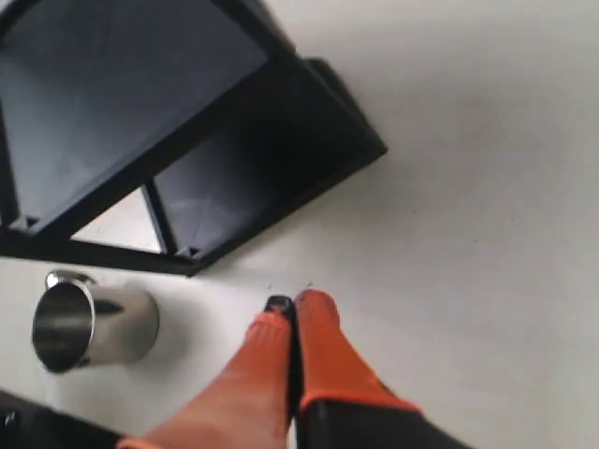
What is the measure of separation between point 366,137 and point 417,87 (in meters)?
0.066

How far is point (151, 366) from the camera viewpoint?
46.9 cm

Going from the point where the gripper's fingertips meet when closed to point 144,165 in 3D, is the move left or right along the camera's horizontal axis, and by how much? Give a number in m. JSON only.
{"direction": "left", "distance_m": 0.088}

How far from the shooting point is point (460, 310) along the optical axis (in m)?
0.341

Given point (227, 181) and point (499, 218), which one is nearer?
point (499, 218)

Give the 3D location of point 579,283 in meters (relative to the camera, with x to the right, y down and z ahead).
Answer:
(0.187, 0.051, 0.309)

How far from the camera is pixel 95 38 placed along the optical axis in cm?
31.6

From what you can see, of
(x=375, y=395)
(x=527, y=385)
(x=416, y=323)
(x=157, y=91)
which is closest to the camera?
(x=375, y=395)

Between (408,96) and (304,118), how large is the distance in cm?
9.5

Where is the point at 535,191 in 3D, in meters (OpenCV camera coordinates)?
(0.170, -0.011, 0.334)

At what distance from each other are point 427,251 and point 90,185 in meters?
0.244

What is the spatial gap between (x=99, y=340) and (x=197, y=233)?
0.420 ft

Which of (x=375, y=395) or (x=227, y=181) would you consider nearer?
(x=375, y=395)

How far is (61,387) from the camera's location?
0.525 meters

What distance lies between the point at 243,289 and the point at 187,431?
1.244 feet

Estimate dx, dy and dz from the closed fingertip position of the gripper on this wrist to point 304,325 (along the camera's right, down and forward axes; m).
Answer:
(0.002, -0.007, -0.024)

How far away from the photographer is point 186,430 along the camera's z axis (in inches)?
2.42

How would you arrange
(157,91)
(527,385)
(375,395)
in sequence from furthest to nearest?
(527,385), (157,91), (375,395)

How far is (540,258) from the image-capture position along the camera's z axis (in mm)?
323

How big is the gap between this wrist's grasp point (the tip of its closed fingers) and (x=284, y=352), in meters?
0.034

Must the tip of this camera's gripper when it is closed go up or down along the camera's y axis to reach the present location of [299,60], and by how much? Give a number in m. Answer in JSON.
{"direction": "up", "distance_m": 0.113}

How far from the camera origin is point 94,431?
0.479 meters

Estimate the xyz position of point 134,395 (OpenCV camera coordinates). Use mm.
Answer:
(-166, 191, 472)

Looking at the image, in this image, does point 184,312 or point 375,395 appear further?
point 184,312

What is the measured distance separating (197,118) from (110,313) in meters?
0.236

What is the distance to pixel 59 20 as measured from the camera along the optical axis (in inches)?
13.51

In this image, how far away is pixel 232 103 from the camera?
0.828 ft
